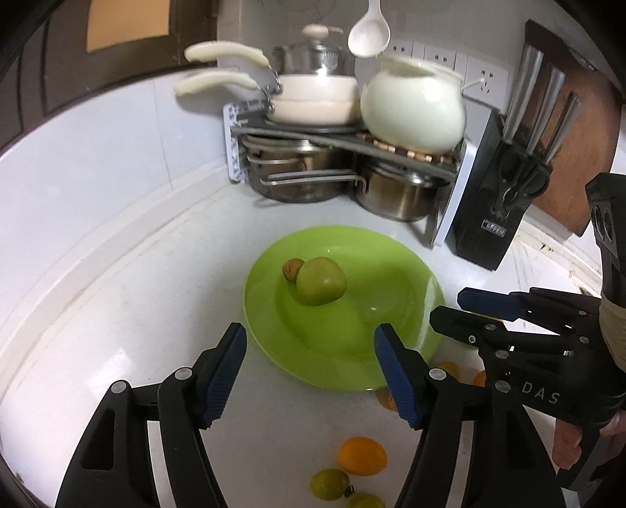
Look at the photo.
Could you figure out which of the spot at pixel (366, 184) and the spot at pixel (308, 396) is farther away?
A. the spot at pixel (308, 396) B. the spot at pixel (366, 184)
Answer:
B.
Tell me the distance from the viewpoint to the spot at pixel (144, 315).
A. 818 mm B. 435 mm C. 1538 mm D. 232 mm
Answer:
D.
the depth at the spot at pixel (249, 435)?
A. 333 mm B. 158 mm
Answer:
B.
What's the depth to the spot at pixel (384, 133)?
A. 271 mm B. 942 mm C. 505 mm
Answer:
A.
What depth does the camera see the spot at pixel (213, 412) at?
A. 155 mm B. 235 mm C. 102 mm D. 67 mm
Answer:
D.
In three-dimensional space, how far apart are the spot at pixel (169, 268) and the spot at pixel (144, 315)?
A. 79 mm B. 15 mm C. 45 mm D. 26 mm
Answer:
A.
